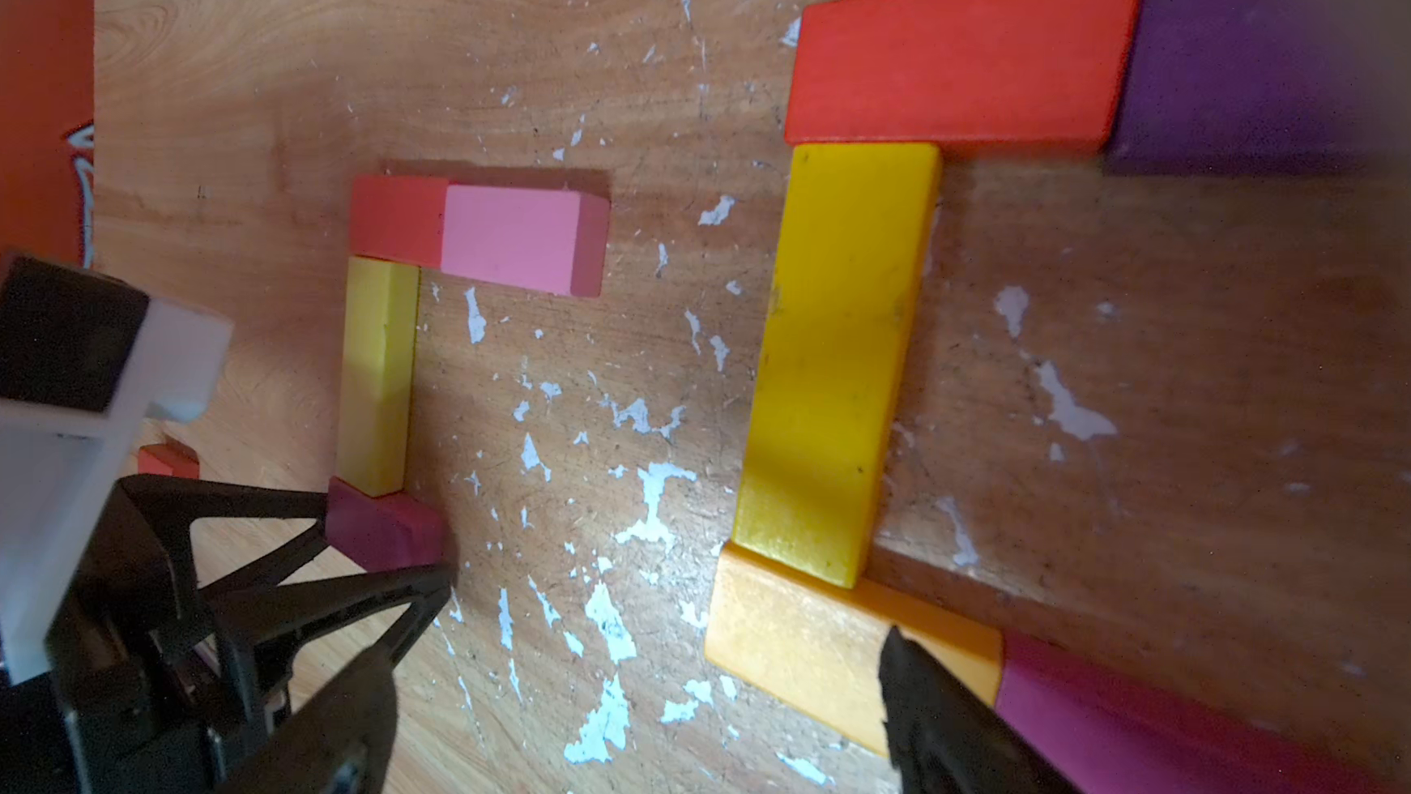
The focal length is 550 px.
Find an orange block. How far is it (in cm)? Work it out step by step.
Position in the image: (795, 646)
Edge pixels: (821, 723), (875, 584)
Size in pixels = √((875 - 821)² + (723 - 584)²) = 149 px
Physical size ≈ 3.2 cm
Depth = focal length · physical size / size in pixels = 550 · 3.2 / 149 = 11.8 cm
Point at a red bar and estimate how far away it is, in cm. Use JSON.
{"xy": [956, 56], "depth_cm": 10.6}
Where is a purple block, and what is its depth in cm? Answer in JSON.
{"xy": [1240, 64], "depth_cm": 8.5}
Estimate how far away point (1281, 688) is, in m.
0.095
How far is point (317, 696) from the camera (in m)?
0.079
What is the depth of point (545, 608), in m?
0.191
